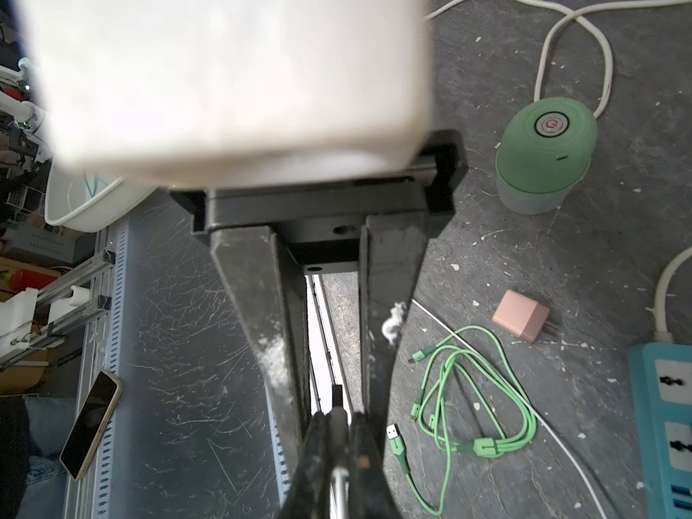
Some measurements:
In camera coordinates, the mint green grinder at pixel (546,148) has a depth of 11.3 in.
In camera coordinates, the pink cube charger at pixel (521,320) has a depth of 12.8 in.
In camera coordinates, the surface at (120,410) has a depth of 21.7 in.
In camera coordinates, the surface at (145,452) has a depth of 19.7 in.
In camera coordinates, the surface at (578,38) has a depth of 16.7 in.
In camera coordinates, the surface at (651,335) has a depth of 11.8 in.
